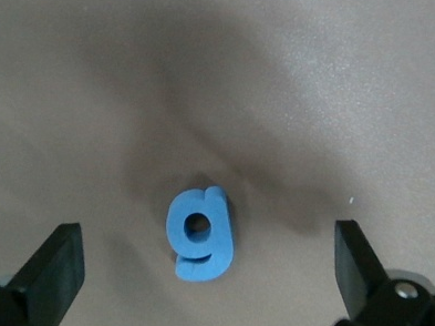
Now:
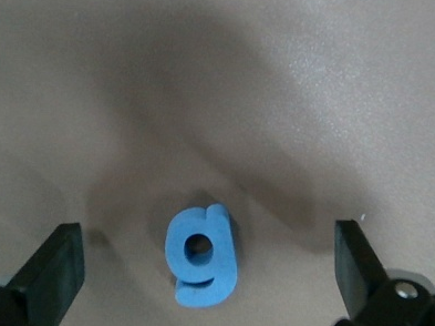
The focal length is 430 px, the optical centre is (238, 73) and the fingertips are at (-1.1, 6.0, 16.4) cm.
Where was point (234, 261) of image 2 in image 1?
[230, 240]
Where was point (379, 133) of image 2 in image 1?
[367, 122]
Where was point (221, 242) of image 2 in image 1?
[219, 221]
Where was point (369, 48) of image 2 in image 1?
[357, 41]
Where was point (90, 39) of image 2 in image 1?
[98, 31]
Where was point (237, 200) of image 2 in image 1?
[233, 182]
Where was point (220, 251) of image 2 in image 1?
[218, 229]
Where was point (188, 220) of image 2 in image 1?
[188, 200]
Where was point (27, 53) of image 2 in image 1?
[40, 44]
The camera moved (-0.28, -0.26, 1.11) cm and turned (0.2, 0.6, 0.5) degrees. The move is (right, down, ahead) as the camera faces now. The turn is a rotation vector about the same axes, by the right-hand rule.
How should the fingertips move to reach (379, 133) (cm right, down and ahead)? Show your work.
Same point in image 1: (367, 122)
Lens distortion: small
Without the rotation = (367, 122) rotated by (-0.2, -0.6, -0.5) degrees = (363, 122)
Disparity in x = 363 - 379 = -16 px
Pixels from centre = 363 - 238 = 125 px
Depth = (focal length × move right - pixels from centre × move ahead) / disparity = (430 × (-0.28) - 125 × 1.11) / (-16) = (-120.4 - 138.75) / (-16) = -259.15 / (-16) = 16.2 cm
Right of the camera = (x - centre x) × depth / focal length = (379 - 238) × 16.2 / 430 = 5.3 cm
Down from the camera = (y - centre y) × depth / focal length = (133 - 73) × 16.2 / 430 = 2.3 cm
Offset = (right, down, depth) - fingertips = (5.3, 2.3, 16.2) - (-1.1, 6.0, 16.4) = (6.4, -3.7, -0.2) cm
Is that point where the fingertips would close? no
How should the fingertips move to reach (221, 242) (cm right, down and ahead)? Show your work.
Same point in image 1: (219, 221)
Lens distortion: small
Without the rotation = (219, 221) rotated by (-0.2, -0.6, -0.5) degrees = (216, 223)
Disparity in y = 223 - 242 = -19 px
Pixels from centre = 223 - 73 = 150 px
Depth = (focal length × move down - pixels from centre × move ahead) / disparity = (430 × (-0.26) - 150 × 1.11) / (-19) = (-111.8 - 166.5) / (-19) = -278.3 / (-19) = 14.6 cm
Right of the camera = (x - centre x) × depth / focal length = (221 - 238) × 14.6 / 430 = -0.6 cm
Down from the camera = (y - centre y) × depth / focal length = (242 - 73) × 14.6 / 430 = 5.7 cm
Offset = (right, down, depth) - fingertips = (-0.6, 5.7, 14.6) - (-1.1, 6.0, 16.4) = (0.5, -0.3, -1.8) cm
Is that point where the fingertips would close? yes
